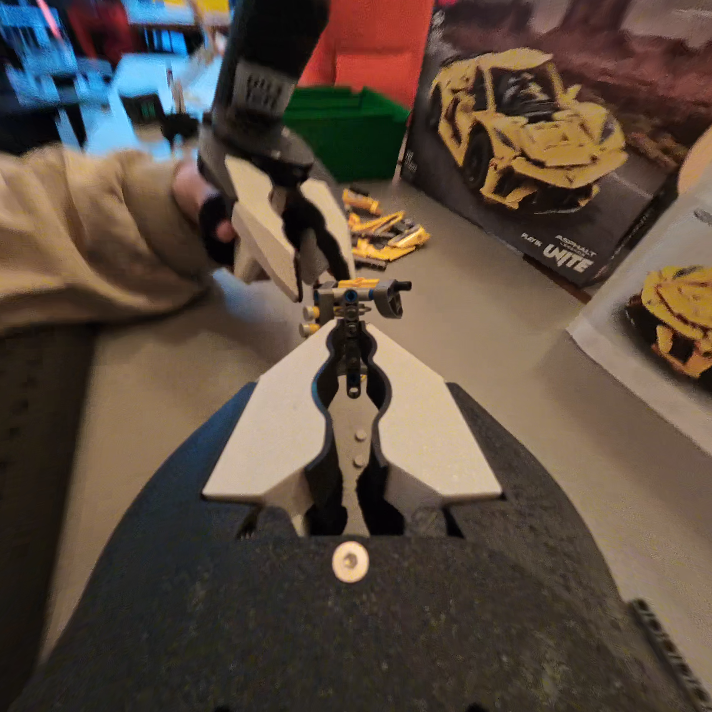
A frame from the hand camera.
> What distance is the yellow car seen at (539, 135) from the camera at (centimeters)? No need to be exact.
35 centimeters.
> Any idea how far the yellow car seen at (539, 135) is from the small brick assembly seen at (356, 298) (centimeters)? No need to be exact.
37 centimeters.
> Depth to the spot at (362, 645), please. In centimeters, please. No need to be exact.
4 centimeters.
> From where the camera stands, is the small brick assembly seen at (356, 298) or the spot at (132, 146) closer?
The small brick assembly seen at (356, 298).
